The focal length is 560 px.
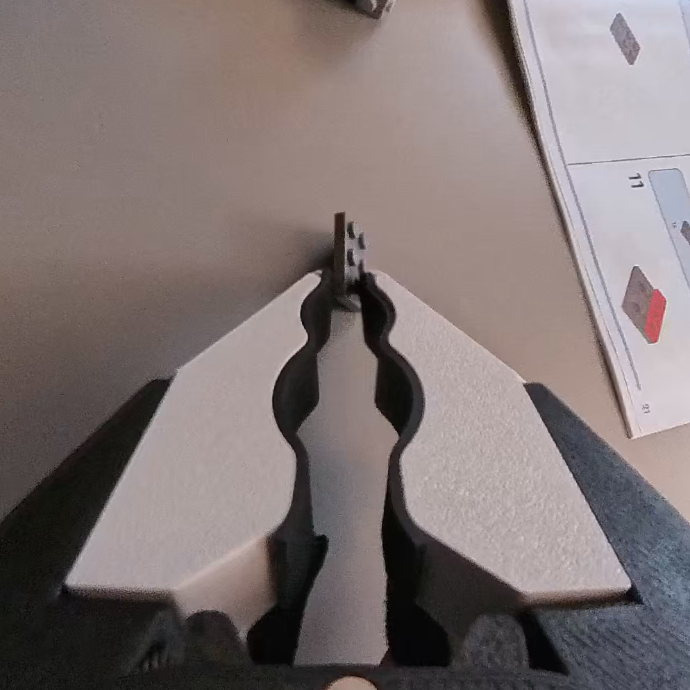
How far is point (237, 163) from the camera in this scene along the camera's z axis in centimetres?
16.1

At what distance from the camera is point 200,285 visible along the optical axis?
0.15 m

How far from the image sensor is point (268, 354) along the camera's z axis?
0.10 metres

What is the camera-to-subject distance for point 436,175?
0.18m
